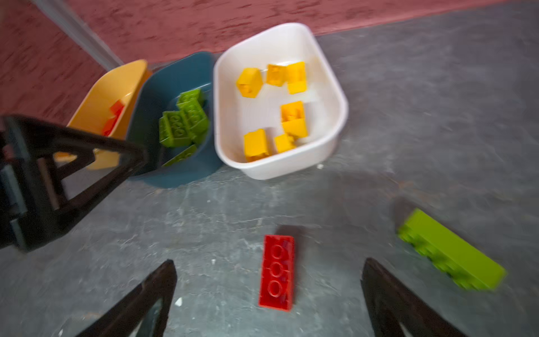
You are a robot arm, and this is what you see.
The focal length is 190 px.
Which way — right or left — should the gripper move to line up with the lime green lego at (476,273)?
right
Looking at the picture, is the white tub at (285,45) to the right or to the left of the fingertips?
right
Tell me whether the lime green lego at (476,273) has to head closer to the camera or farther from the camera to reach the white tub at (285,45).
farther
vertically in the picture, does the lime green lego at (476,273) go down or up to reach the white tub at (285,45)?
up
